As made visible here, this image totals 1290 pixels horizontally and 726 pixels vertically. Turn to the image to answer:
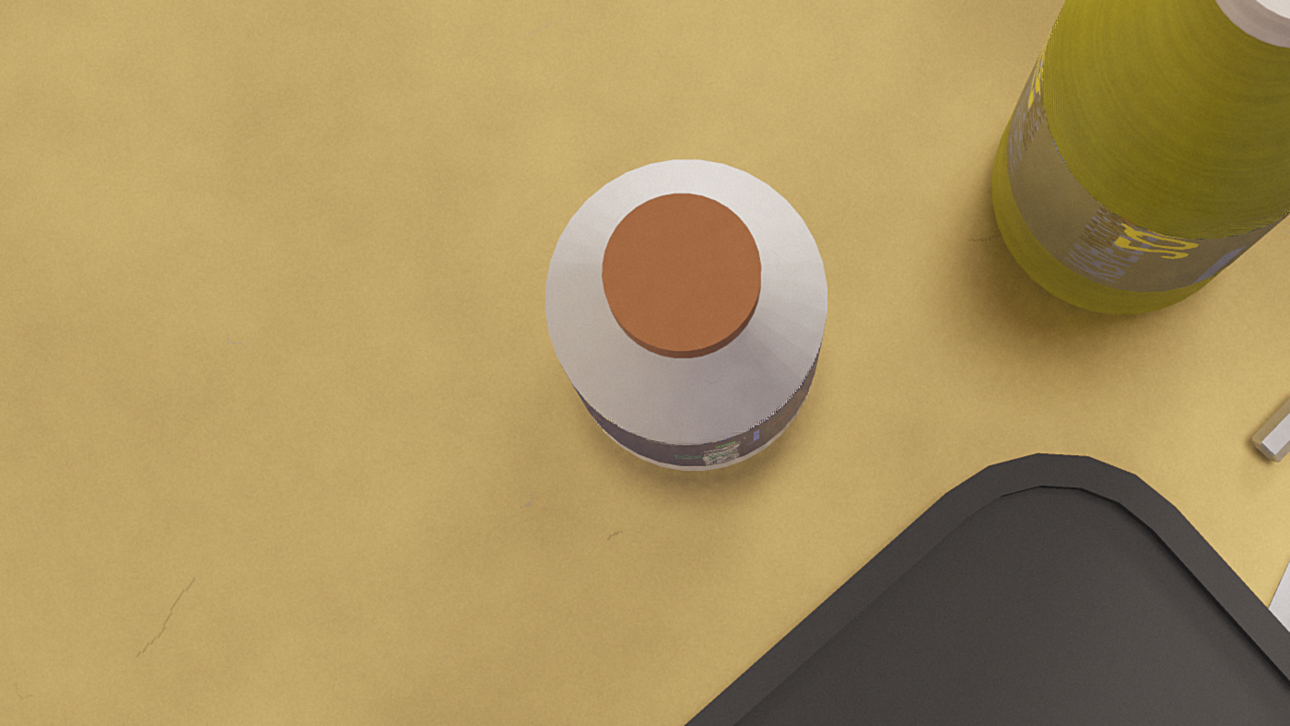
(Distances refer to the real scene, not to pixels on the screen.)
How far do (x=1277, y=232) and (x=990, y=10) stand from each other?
8.4 cm

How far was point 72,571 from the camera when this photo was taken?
0.659 meters

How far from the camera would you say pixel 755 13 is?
667 millimetres

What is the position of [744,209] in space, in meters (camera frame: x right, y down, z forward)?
(0.020, -0.030, 0.559)

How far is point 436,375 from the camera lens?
66.1 cm

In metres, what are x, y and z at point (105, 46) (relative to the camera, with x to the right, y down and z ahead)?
(-0.127, -0.075, 0.672)

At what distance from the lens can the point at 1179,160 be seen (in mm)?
504

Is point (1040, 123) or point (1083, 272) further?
point (1083, 272)

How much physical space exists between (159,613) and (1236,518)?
24.8 centimetres

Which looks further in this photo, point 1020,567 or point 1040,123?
point 1020,567

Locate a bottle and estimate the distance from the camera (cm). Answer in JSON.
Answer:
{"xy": [688, 312], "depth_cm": 53.3}

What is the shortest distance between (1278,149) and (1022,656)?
181 mm

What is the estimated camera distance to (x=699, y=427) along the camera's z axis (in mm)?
566

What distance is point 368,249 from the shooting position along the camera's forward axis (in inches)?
26.17

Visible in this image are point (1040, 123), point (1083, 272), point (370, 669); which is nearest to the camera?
point (1040, 123)

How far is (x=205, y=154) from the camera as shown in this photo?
669 millimetres

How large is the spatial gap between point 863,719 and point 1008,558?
4.9 cm

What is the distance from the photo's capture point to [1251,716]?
64.1 cm
